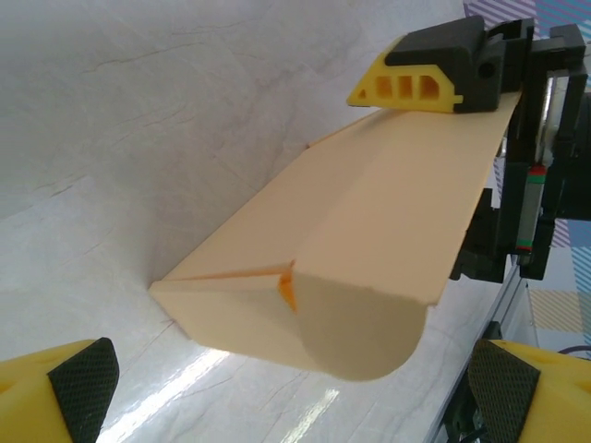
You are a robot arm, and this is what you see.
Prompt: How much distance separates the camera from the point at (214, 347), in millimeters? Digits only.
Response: 175

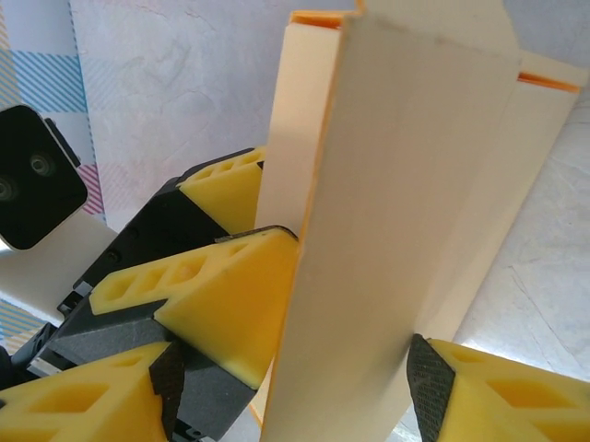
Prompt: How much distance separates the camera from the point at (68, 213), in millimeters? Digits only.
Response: 141

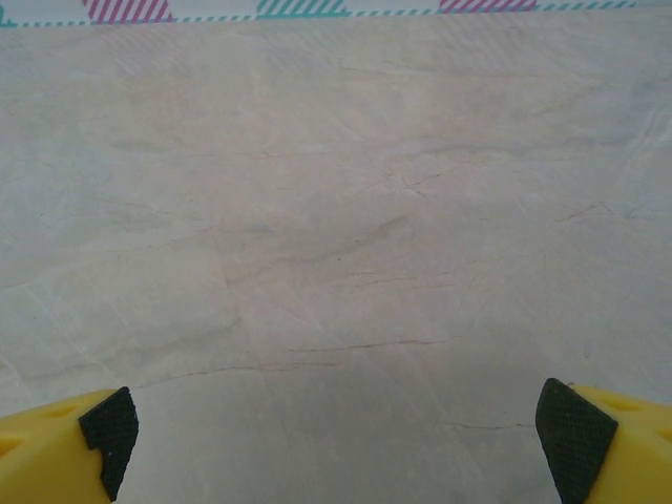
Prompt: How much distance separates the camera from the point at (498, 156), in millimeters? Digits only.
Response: 238

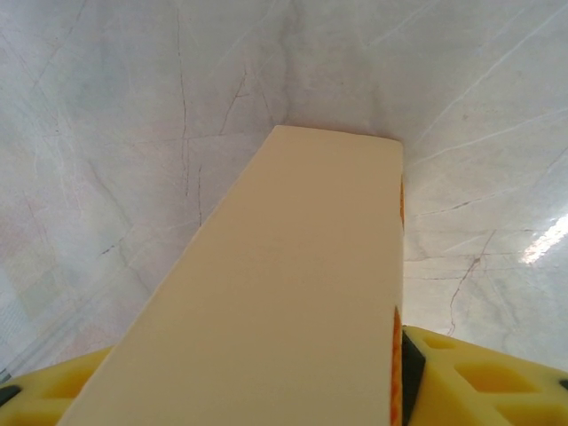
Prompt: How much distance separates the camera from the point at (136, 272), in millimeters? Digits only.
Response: 216

